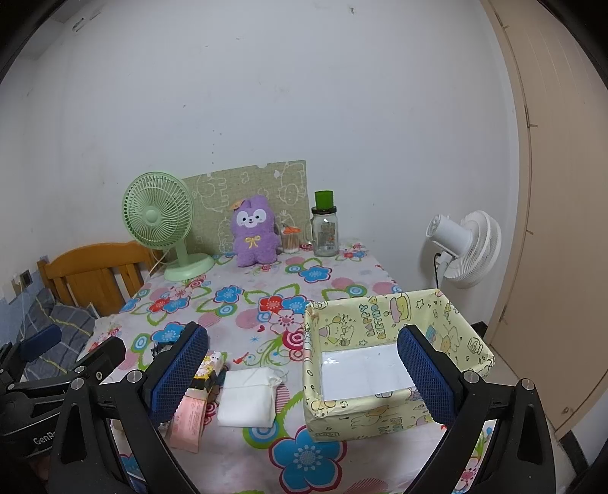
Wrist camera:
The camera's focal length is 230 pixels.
the white floor fan at pixel (465, 249) camera range (mm):
664
the white sheet at pixel (360, 370) camera depth (mm):
300
range to the surface at (300, 419) (mm):
243
Euclidean the white floor fan at pixel (465, 249)–the white sheet at pixel (360, 370) (mm):
633
the surface at (418, 97) range from camera (mm):
639
the surface at (218, 359) camera distance (mm):
295
